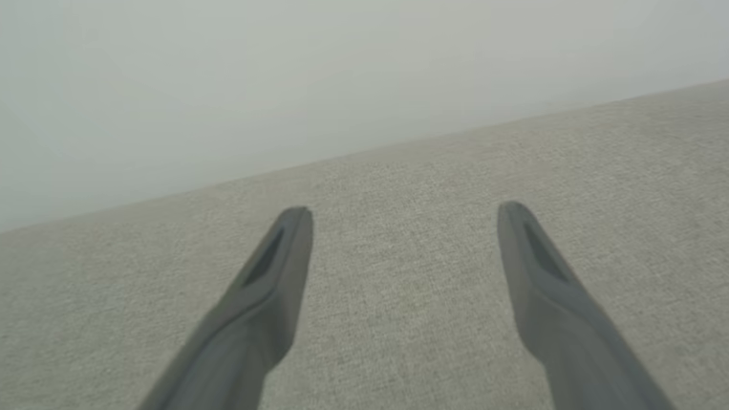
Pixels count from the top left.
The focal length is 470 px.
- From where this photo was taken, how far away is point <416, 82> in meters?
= 0.53
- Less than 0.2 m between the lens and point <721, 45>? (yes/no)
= no
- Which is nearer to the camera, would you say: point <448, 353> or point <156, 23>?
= point <448, 353>
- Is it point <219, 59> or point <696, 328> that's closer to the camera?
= point <696, 328>
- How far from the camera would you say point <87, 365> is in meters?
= 0.23
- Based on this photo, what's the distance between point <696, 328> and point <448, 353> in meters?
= 0.10
